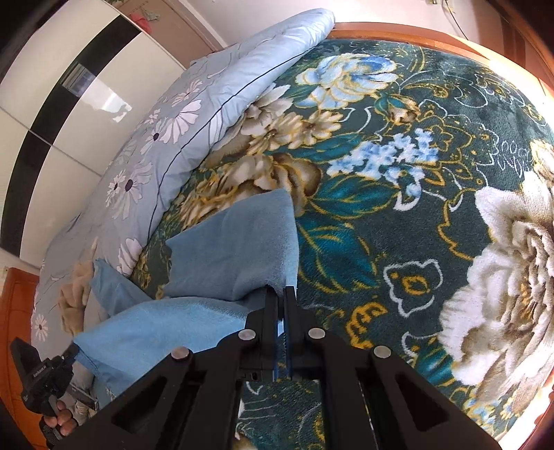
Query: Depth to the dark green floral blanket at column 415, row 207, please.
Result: Around 16.3 cm.
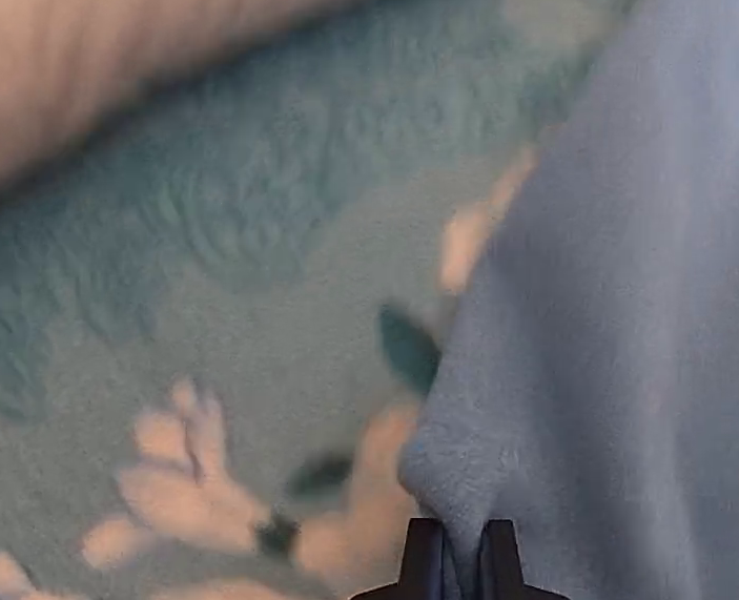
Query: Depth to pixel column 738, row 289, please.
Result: Around 16.4 cm.
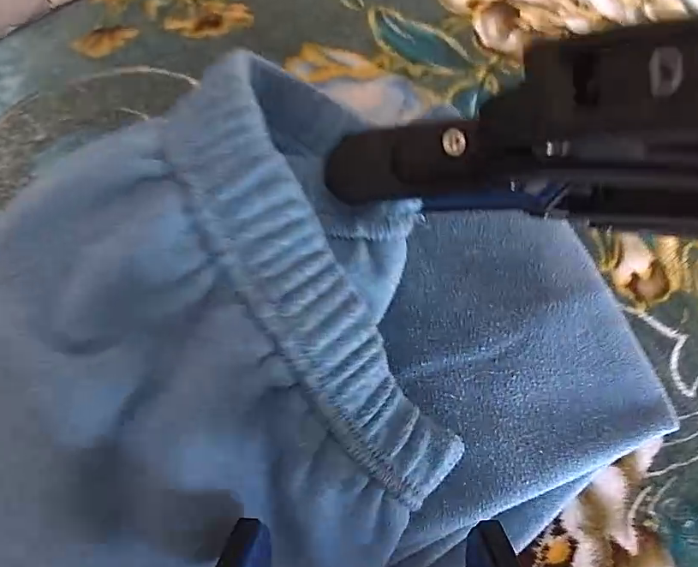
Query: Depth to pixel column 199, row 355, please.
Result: Around 12.7 cm.
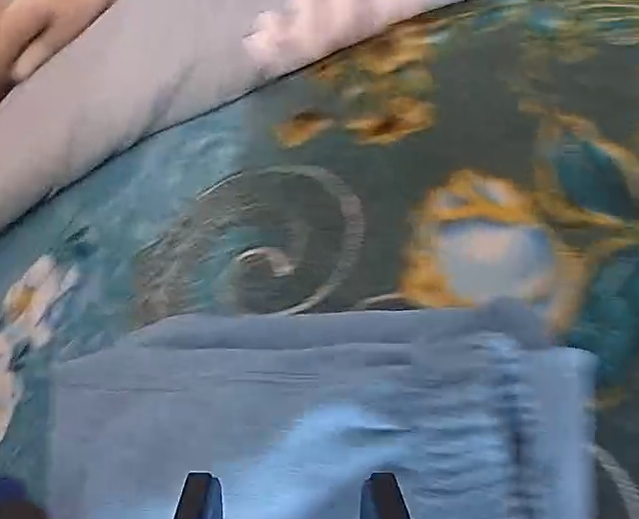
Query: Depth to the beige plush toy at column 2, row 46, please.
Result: Around 47.2 cm.
